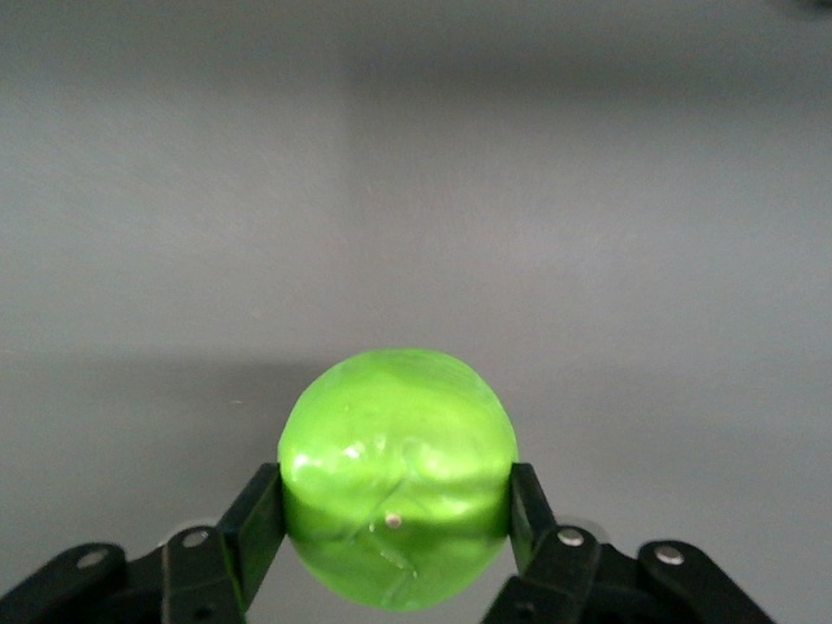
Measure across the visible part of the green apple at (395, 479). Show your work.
Actual size ≈ 6.3 cm
Edge pixels: (282, 479), (507, 479)
Size in the image = 507 − 282 = 225 px
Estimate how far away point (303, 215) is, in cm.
33.3
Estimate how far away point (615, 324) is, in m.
0.34
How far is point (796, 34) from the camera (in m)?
0.33
